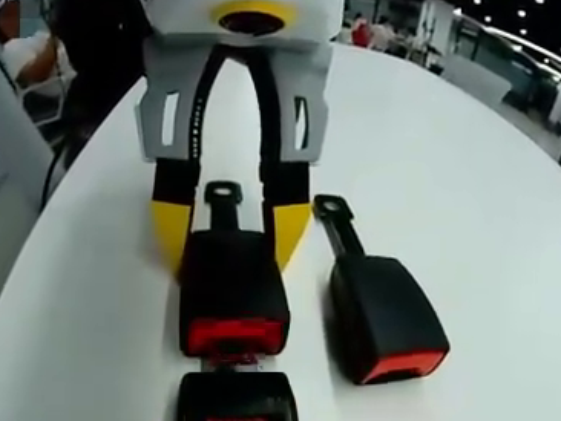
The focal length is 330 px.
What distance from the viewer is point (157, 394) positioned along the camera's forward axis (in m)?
0.127

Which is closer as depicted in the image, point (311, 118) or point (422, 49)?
point (311, 118)

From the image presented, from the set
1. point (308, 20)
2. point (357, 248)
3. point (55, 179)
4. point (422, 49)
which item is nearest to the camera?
point (308, 20)

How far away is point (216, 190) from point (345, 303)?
5.48 inches

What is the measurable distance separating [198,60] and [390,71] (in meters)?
1.026

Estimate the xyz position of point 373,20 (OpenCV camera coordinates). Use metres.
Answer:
(1.733, -3.400, 4.893)

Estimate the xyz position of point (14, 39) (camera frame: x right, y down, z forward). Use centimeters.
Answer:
(-125.1, -98.6, 107.5)

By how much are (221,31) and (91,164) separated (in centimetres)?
22.4

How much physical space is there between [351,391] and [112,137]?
336 millimetres

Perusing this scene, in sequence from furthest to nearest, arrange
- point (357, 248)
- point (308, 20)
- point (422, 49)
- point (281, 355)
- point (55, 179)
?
1. point (422, 49)
2. point (55, 179)
3. point (357, 248)
4. point (281, 355)
5. point (308, 20)

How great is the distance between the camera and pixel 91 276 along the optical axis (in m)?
0.174

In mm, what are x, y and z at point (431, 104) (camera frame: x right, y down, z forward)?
(376, -273, 717)

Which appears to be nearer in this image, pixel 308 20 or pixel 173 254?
pixel 308 20

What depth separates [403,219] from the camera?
0.921 ft

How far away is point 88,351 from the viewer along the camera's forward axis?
135mm

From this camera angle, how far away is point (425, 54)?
4.635 m

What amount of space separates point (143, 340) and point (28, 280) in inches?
3.74

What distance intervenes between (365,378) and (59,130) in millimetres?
1712

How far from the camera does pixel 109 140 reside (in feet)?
1.040

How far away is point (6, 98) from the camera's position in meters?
0.192

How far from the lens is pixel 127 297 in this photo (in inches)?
6.58

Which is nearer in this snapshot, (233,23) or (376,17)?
(233,23)

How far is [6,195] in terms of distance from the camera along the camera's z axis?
211 millimetres
